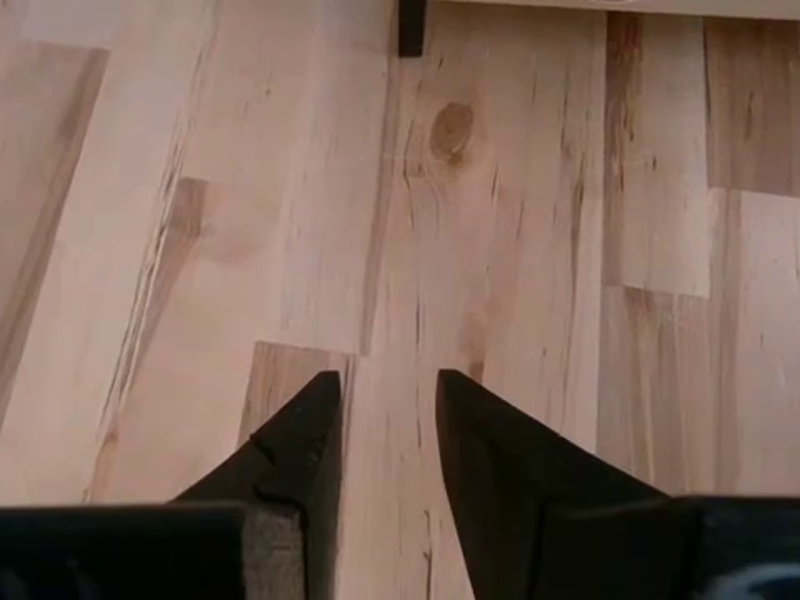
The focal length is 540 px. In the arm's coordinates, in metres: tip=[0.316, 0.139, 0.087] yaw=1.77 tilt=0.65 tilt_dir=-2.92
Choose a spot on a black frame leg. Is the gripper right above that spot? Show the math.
Black frame leg: at (409, 25)
Where the gripper would land: (376, 425)
Gap right in the picture ~ 0.016 m
Gap up in the picture ~ 0.171 m
Picture right, in the arm's axes = (cos(yaw), sin(yaw)) = (cos(1.77), sin(1.77)) = (-0.198, 0.980)
Picture up, in the arm's axes = (-sin(yaw), cos(yaw)) = (-0.980, -0.198)
Move = gap right * picture right + gap up * picture up = 0.016 * (-0.198, 0.980) + 0.171 * (-0.980, -0.198) = (-0.171, -0.018) m
Goal = tip + move = (0.316, 0.139) + (-0.171, -0.018) = (0.145, 0.121) m
Distance to move = sqrt((-0.171)**2 + (-0.018)**2) = 0.172 m
Lined up (within 0.02 m)? 0.172 >= 0.02, so no
